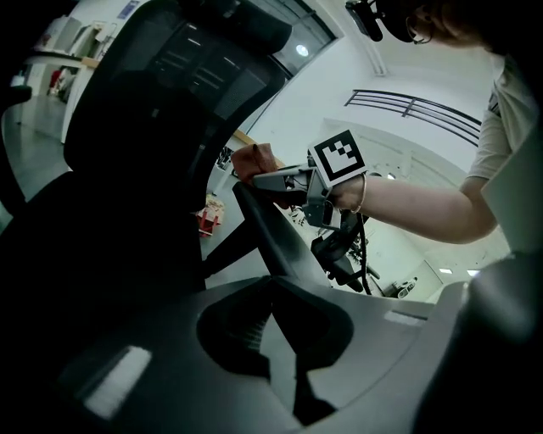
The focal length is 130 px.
Need depth of the armrest at [264, 229] from the camera. In feet, please. Number only.
Answer:
0.5
Need depth of pixel [301, 149] from the camera. In feet, please. Number only.
Answer:
9.4
Need depth of pixel [351, 149] from the camera. In feet, please. Number only.
Answer:
0.5
Need depth of pixel [328, 101] from the camera. In feet, please. Number only.
Answer:
7.5
